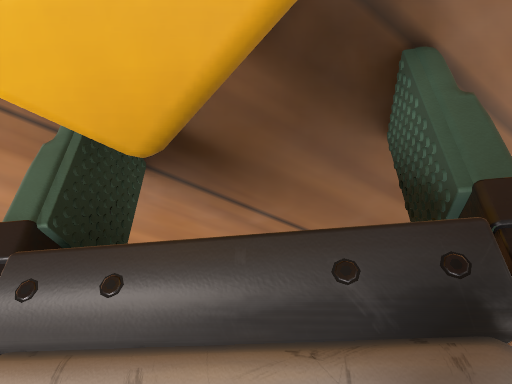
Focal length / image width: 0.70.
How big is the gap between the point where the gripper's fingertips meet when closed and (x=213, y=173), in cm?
3.7

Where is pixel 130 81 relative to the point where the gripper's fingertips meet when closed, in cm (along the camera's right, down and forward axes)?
(-1.7, 1.1, -7.7)

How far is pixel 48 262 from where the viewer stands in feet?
0.243

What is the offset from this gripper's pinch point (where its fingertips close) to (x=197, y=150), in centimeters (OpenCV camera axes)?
(-2.2, 1.0, 1.5)

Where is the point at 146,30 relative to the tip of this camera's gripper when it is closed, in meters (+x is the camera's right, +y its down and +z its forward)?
(-0.013, 0.007, -0.084)

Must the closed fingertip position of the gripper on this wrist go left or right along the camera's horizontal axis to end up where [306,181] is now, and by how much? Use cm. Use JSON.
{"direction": "right", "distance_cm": 2.3}

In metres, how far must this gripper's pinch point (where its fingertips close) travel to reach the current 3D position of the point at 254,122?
0.003

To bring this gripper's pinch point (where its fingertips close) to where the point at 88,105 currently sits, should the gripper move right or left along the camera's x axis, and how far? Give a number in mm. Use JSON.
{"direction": "left", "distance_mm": 24}

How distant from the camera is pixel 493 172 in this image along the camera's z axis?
0.076 m

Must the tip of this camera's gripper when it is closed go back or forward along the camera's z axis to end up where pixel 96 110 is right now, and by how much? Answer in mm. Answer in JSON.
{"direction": "back", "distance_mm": 73}

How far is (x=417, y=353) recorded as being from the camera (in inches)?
2.12

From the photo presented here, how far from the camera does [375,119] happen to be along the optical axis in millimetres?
130

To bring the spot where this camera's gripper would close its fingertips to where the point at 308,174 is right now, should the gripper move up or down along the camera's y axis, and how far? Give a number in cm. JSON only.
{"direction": "down", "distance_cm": 1.9}

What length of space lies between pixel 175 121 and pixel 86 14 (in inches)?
0.76

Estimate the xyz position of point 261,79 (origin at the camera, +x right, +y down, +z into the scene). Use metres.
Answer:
(0.002, -0.036, 0.116)

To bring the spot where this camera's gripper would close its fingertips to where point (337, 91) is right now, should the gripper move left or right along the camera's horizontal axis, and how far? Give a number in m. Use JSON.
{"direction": "right", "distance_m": 0.028}

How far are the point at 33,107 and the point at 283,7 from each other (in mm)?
40

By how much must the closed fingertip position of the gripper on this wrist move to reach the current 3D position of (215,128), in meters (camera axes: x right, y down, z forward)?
(-0.014, 0.003, 0.005)

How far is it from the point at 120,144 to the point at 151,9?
2.5cm

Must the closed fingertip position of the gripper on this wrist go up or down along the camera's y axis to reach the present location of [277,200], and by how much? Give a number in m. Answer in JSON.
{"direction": "down", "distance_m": 0.031}
